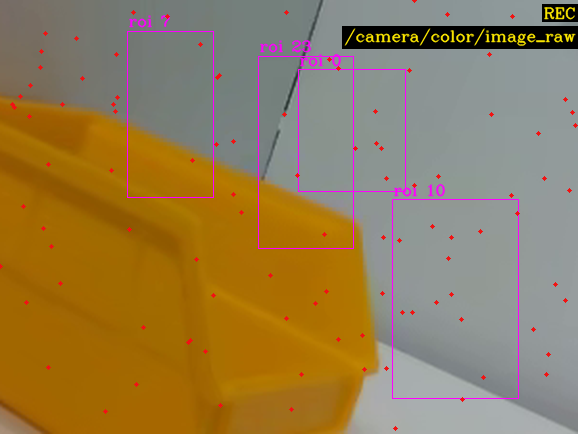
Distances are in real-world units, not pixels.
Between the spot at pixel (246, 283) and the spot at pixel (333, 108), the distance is 33.7 cm.
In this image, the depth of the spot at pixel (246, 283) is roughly 59.0 cm.
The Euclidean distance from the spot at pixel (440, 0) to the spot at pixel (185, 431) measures 49.6 cm.
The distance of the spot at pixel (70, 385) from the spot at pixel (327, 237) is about 14.5 cm.
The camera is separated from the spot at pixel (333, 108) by 90.1 cm.
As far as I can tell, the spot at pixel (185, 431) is 46.3 cm from the camera.
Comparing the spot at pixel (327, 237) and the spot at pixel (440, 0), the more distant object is the spot at pixel (440, 0).
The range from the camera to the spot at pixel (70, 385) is 49.7 cm.
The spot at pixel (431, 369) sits 84.0 cm from the camera.
